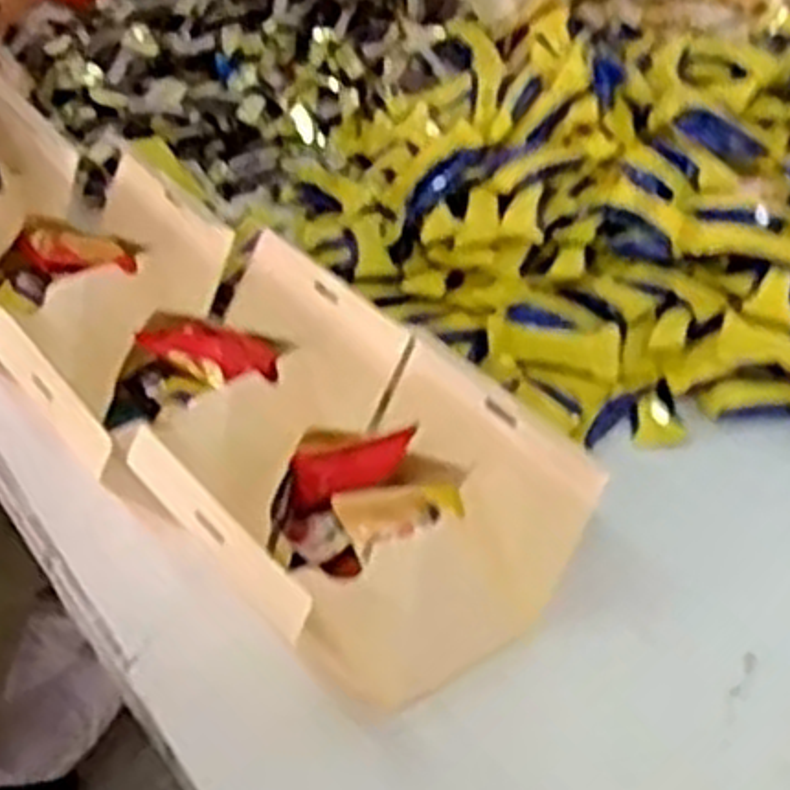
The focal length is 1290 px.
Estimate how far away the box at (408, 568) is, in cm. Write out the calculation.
Opposite edges: (138, 429), (415, 703)
True span ≈ 16.2 cm
Apparent span = √((415 − 138)² + (703 − 429)²) = 390 px
Depth = focal length × true span ÷ apparent span = 1290 × 16.2 ÷ 390 = 53.6 cm
